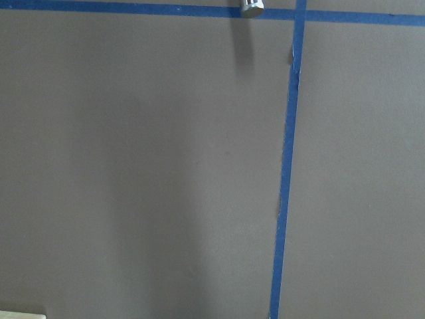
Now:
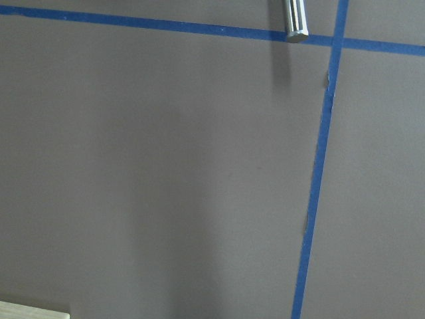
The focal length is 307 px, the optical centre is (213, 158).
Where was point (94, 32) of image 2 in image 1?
[43, 19]
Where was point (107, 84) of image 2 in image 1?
[61, 75]
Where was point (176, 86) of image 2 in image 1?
[135, 72]
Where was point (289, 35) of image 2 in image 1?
[244, 9]
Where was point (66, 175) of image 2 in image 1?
[28, 173]
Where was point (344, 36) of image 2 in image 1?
[307, 8]
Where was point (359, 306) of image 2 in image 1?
[338, 286]
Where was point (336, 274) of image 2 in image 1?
[313, 255]
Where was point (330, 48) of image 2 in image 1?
[293, 21]
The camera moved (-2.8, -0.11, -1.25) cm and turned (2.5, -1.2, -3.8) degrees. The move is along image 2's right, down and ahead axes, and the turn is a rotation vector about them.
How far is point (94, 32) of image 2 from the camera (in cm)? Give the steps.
Same point in image 1: (43, 19)
Lens distortion: small
Without the rotation = (43, 19) rotated by (-2.5, 1.2, 3.8) degrees = (63, 26)
Parallax in x = 63 - 94 = -31 px
Pixels from centre = 63 - 213 = -150 px
Depth = (focal length × move right - pixels from centre × move ahead) / parallax = (307 × (-2.8) - (-150) × (-1.25)) / (-31) = (-859.6 - 187.5) / (-31) = -1047.1 / (-31) = 33.8 cm
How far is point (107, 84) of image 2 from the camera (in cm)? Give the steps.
Same point in image 1: (61, 75)
Lens distortion: small
Without the rotation = (61, 75) rotated by (-2.5, 1.2, 3.8) degrees = (76, 81)
Parallax in x = 76 - 107 = -31 px
Pixels from centre = 76 - 213 = -137 px
Depth = (focal length × move right - pixels from centre × move ahead) / parallax = (307 × (-2.8) - (-137) × (-1.25)) / (-31) = (-859.6 - 171.25) / (-31) = -1030.85 / (-31) = 33.3 cm
